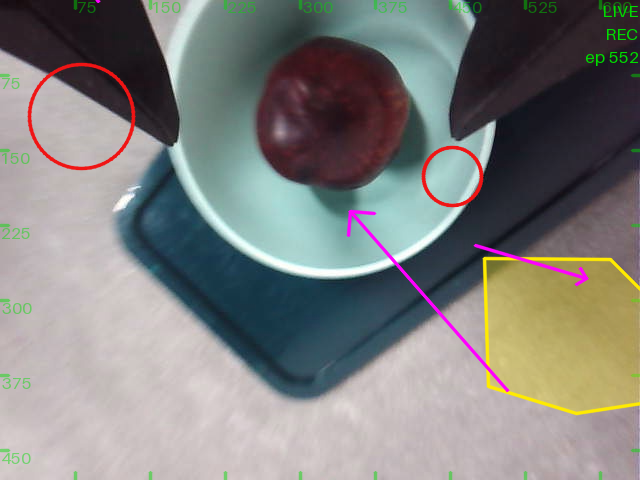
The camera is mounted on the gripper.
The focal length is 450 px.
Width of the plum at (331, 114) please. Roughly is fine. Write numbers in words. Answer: sixty-two millimetres
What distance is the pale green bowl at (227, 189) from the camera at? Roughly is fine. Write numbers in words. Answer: two hundred eight millimetres
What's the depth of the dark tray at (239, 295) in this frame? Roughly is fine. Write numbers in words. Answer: two hundred seventy-four millimetres
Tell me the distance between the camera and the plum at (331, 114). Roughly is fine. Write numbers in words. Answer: one hundred seventy-five millimetres
